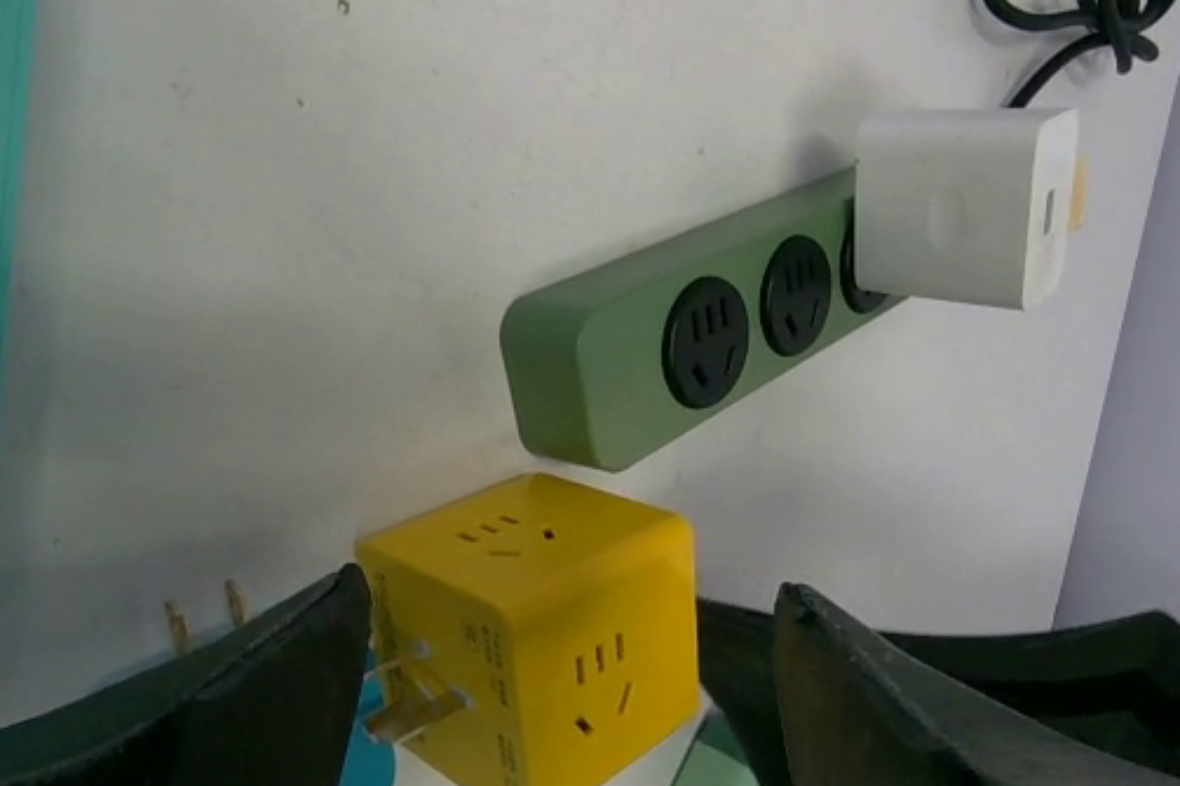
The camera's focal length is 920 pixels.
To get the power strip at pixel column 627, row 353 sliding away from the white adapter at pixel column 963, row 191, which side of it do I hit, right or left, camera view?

right

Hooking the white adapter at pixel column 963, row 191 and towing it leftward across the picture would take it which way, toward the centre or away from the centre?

toward the centre

